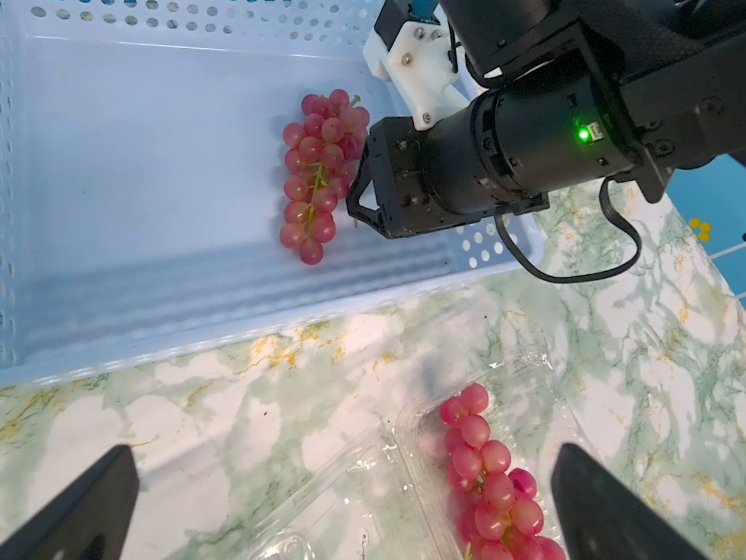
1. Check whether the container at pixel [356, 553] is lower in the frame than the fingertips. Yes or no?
yes
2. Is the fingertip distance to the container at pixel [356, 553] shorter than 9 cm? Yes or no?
no
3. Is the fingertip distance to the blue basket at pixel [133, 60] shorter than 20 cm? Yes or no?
no
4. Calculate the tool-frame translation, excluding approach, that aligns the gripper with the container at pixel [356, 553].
1.2 cm to the right and 19.6 cm down
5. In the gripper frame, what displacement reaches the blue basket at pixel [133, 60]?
16.1 cm to the left, 4.5 cm up and 29.4 cm forward
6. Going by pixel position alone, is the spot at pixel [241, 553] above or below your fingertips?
below
